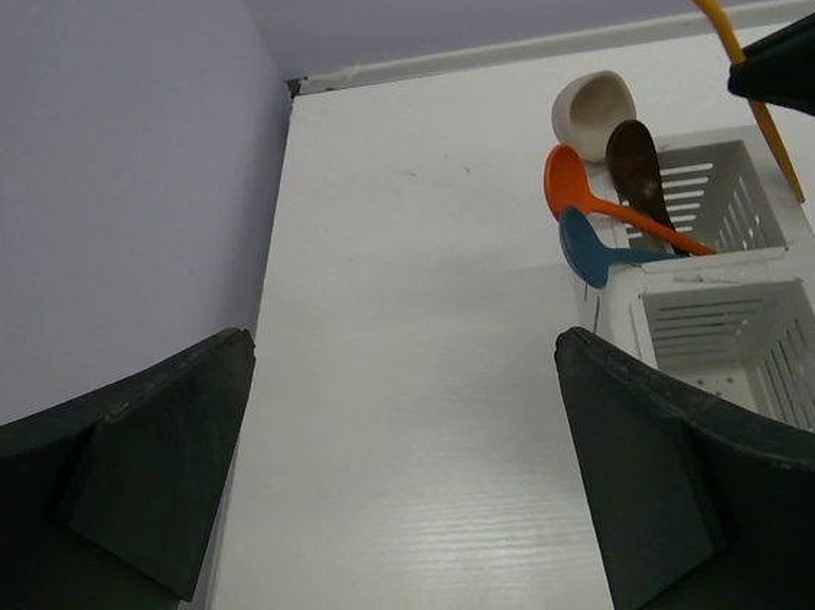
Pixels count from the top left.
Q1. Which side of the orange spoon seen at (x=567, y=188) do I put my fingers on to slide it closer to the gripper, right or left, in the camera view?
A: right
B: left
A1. A

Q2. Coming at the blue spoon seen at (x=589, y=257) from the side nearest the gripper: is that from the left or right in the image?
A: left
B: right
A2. A

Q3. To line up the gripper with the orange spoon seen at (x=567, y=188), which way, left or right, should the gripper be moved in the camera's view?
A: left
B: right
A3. B

